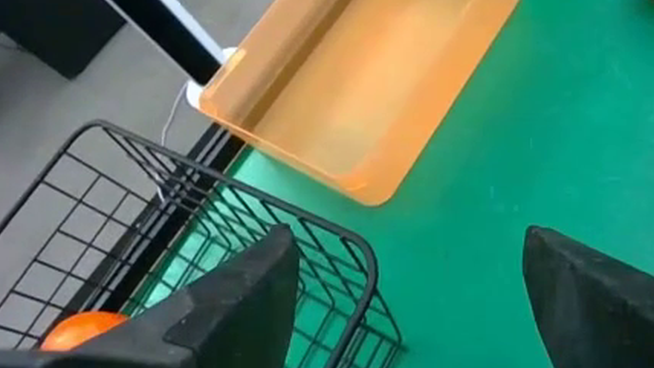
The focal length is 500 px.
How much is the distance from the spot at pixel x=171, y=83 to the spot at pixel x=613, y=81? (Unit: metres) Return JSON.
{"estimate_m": 2.012}
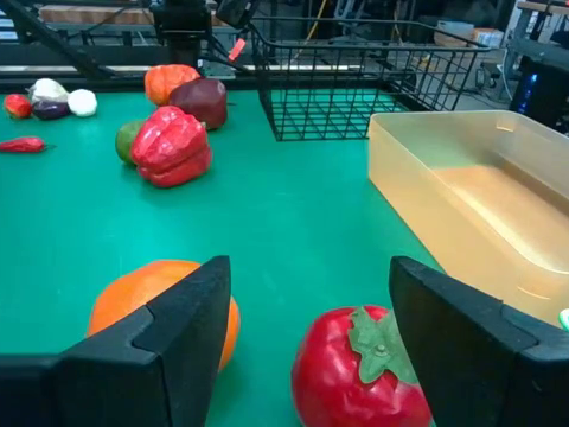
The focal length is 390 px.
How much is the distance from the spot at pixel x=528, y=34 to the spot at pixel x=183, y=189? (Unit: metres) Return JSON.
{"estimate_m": 4.393}
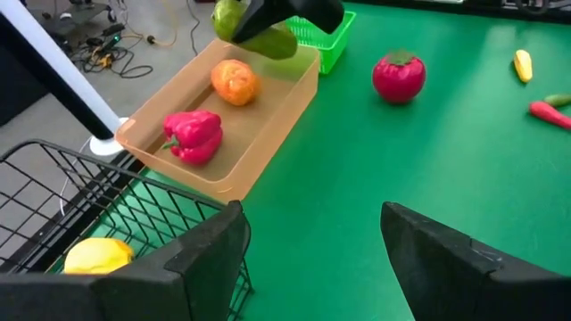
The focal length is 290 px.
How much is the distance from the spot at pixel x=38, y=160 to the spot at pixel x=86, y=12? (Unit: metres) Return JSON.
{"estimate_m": 1.619}
